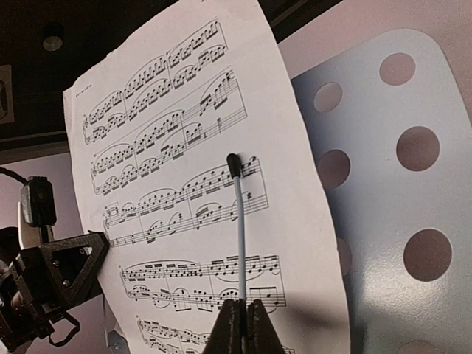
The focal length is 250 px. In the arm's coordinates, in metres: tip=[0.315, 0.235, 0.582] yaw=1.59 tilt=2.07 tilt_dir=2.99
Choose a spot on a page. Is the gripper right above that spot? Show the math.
Page: at (194, 91)
Where the gripper would land: (243, 309)
Gap right in the picture ≈ 0.008 m, after correcting for the viewing angle (in raw pixels, the point is left of the landing spot)
Gap up in the picture ≈ 0.031 m
Picture right, in the arm's axes = (cos(yaw), sin(yaw)) = (cos(1.59), sin(1.59)) = (-0.019, 1.000)
Picture up, in the arm's axes = (-sin(yaw), cos(yaw)) = (-1.000, -0.019)
Move = gap right × picture right + gap up × picture up = 0.008 × (-0.019, 1.000) + 0.031 × (-1.000, -0.019) = (-0.031, 0.007) m
New position = tip + move = (0.315, 0.235) + (-0.031, 0.007) = (0.284, 0.242) m
Length of the move = √((-0.031)² + 0.007²) = 0.032 m
Lined up (within 0.02 m)? 0.032 ≥ 0.02, so no
